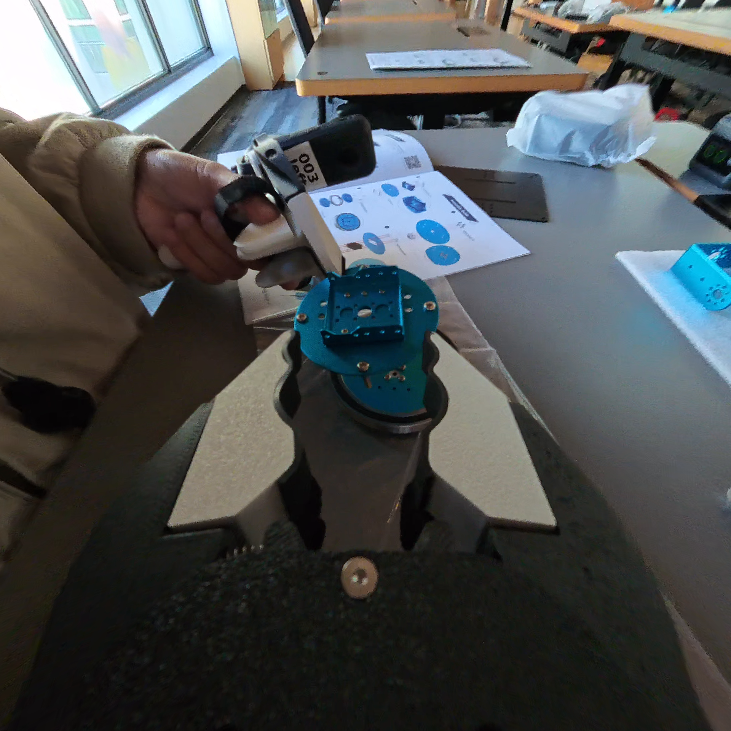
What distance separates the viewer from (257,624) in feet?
0.146

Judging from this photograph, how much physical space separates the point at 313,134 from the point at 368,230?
11.0 cm

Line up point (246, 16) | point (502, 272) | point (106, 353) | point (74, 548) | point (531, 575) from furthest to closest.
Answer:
point (246, 16) > point (502, 272) > point (106, 353) > point (74, 548) > point (531, 575)

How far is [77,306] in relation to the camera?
8.54 inches

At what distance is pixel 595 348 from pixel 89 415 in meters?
0.368

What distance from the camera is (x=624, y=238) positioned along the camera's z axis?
0.325 m

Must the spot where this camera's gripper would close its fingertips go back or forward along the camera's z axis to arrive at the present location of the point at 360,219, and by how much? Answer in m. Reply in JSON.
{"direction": "forward", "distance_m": 0.206}

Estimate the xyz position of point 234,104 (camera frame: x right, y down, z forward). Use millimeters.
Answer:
(-1451, -2891, 3392)

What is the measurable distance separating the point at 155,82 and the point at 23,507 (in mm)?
3671

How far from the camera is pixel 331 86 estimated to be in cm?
78.9

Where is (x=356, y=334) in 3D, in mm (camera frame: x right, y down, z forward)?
(-4, -15, 152)

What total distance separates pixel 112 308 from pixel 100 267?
0.035 m

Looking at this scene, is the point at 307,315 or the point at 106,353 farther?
the point at 106,353

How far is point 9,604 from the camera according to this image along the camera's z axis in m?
0.146

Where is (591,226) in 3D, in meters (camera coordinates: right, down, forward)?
(0.253, -0.155, 0.343)

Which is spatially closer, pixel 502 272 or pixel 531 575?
pixel 531 575

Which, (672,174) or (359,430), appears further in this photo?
(672,174)

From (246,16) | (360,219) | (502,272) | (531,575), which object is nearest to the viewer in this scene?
(531,575)

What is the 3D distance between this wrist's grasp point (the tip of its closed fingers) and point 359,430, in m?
0.074

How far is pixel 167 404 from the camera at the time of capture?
21.3 cm

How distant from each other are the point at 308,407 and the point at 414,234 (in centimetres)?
23.7

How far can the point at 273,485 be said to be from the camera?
68mm

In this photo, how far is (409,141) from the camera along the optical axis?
45.2 cm

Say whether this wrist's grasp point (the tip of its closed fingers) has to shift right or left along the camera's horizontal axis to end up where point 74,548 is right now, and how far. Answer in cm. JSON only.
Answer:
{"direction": "left", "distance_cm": 15.1}

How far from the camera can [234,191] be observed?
196 mm

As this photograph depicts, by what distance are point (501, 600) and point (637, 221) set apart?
1.510 ft

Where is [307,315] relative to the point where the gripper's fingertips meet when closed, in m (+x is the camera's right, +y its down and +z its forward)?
(-0.032, -0.013, 0.020)
